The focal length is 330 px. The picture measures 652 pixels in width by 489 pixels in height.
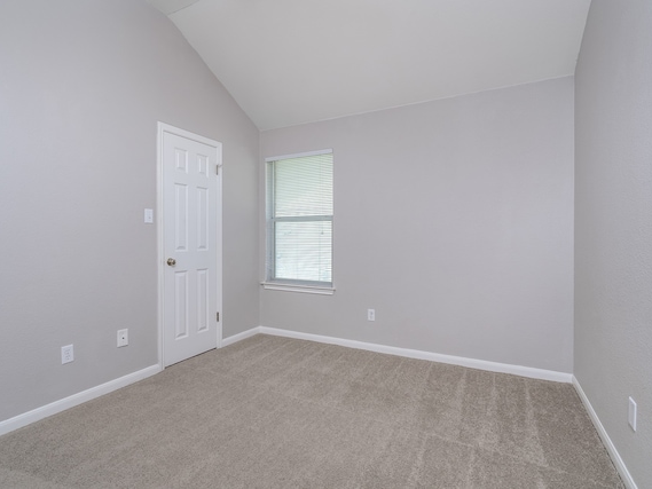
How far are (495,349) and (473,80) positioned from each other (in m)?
2.27

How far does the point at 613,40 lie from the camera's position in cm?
178

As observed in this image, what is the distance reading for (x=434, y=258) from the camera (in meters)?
3.08

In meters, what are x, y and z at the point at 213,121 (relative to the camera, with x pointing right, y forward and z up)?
(-1.12, 3.31, 1.22)

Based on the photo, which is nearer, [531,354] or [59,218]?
[59,218]

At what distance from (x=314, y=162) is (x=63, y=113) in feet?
7.32

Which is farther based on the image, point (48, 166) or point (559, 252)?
point (559, 252)

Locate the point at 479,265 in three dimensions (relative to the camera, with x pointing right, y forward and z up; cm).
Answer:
(132, 291, -18)

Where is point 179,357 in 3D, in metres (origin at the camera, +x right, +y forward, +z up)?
(-1.32, 2.97, -1.02)

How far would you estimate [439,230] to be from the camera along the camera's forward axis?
10.0ft

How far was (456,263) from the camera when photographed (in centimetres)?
299

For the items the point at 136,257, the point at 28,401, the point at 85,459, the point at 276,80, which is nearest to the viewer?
the point at 85,459

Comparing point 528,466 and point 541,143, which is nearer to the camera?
point 528,466

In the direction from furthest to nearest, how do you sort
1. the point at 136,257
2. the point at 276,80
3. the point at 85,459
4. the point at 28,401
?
the point at 276,80, the point at 136,257, the point at 28,401, the point at 85,459

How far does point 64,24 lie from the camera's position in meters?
2.15

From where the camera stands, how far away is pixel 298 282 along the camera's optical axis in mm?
3826

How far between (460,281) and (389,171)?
122cm

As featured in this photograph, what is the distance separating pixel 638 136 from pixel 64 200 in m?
3.15

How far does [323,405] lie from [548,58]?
118 inches

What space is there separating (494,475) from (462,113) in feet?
8.73

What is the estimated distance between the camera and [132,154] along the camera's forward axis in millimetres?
2566

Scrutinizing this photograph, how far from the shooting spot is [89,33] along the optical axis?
229 centimetres

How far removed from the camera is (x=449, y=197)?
3.03m
